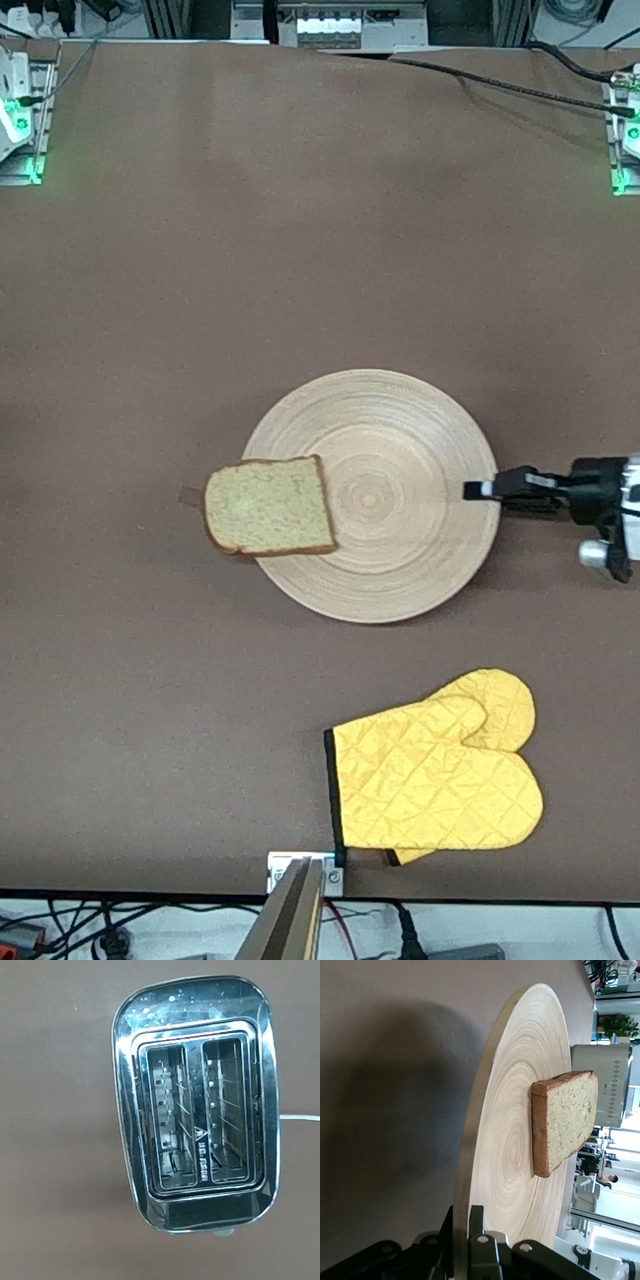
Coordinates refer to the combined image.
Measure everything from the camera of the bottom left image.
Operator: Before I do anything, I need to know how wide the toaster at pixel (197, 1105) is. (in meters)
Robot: 0.15 meters
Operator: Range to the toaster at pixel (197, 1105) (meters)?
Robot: 0.37 meters
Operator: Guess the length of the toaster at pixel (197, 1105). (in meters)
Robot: 0.25 meters
